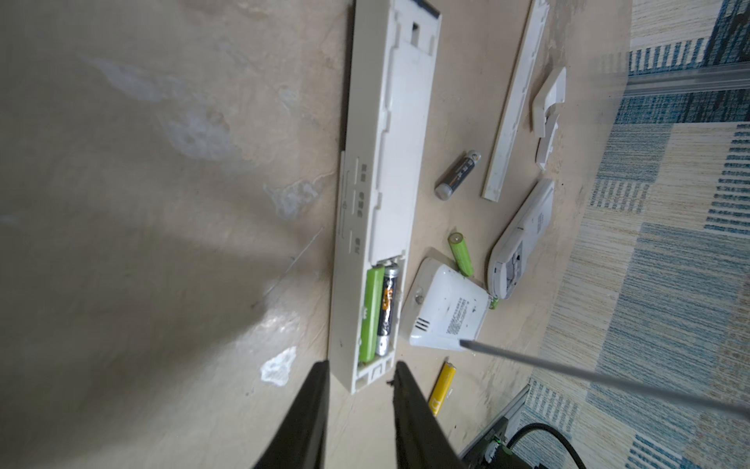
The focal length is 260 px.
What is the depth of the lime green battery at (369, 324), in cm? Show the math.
Real size ≈ 4.3 cm
Edges: (366, 362), (376, 267)
Apparent size = sqrt((376 - 366)^2 + (362 - 267)^2) = 96 px
Distance from the camera = focal length * real size / apparent size = 260 * 4.3 / 96 = 11.6 cm
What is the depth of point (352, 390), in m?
0.12
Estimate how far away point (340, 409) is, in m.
0.15
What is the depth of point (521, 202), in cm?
28.5
